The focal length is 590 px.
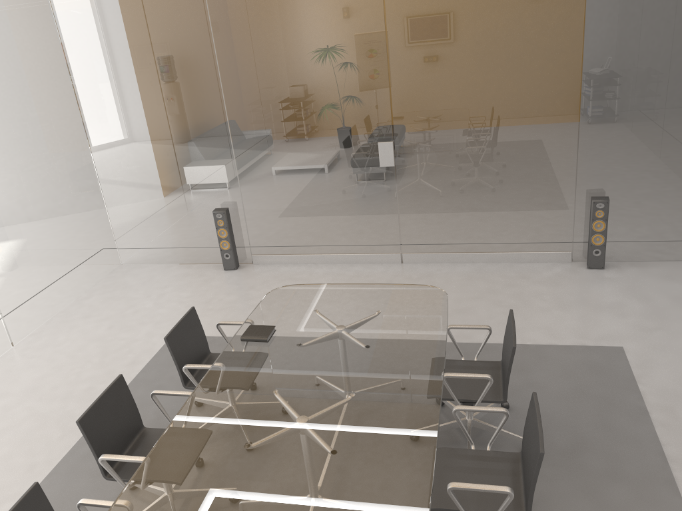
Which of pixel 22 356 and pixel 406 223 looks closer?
pixel 22 356

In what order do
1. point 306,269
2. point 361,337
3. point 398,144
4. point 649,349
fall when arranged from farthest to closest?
point 306,269 > point 398,144 > point 649,349 > point 361,337

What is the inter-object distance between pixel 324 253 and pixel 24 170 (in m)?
3.09

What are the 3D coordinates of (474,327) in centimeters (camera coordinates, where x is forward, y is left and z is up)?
(376, -85, -46)

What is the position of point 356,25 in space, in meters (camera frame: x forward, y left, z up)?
(5.47, -0.15, 2.13)

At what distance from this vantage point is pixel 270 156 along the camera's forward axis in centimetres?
618

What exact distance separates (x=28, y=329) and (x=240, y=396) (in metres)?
3.52

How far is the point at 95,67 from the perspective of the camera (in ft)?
20.4

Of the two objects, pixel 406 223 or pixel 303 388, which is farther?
pixel 406 223

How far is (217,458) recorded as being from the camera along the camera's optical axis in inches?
109

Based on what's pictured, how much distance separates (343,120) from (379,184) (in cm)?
74

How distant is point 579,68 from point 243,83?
3.17 metres

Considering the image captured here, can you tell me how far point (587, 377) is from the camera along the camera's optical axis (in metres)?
4.20

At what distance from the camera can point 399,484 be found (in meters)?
2.51

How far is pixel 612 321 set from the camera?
4.86m

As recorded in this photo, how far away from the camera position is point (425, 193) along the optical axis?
5.98 meters

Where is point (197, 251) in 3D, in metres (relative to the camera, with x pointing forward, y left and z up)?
(6.86, 1.67, 0.05)

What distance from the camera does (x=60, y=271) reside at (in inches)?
243

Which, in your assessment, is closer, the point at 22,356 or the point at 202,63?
the point at 22,356

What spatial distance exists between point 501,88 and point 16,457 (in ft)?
16.1

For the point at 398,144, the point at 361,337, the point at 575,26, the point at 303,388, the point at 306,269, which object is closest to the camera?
the point at 303,388

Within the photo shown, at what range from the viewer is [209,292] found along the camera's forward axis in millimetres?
6181

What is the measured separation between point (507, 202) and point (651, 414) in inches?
102
